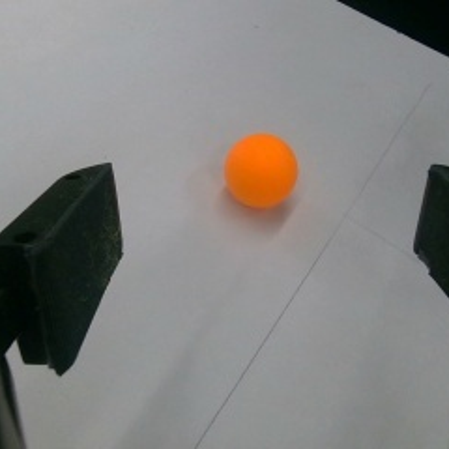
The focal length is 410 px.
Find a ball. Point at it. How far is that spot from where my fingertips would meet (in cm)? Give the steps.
Where the fingertips would meet: pixel (260, 207), depth ≈ 10.8 cm
Ball: pixel (259, 169), depth ≈ 20.6 cm
Forward = object depth − fingertip depth = 20.6 − 10.8 = 9.8 cm
Right of the fingertips ≈ 0.3 cm
Down from the fingertips ≈ -2.3 cm
Total distance = √(forward² + right² + down²) = √(9.8² + 0.3² + (-2.3)²) = 10.1 cm
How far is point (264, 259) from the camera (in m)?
0.216
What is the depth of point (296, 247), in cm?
22.5
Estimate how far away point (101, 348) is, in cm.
17.3
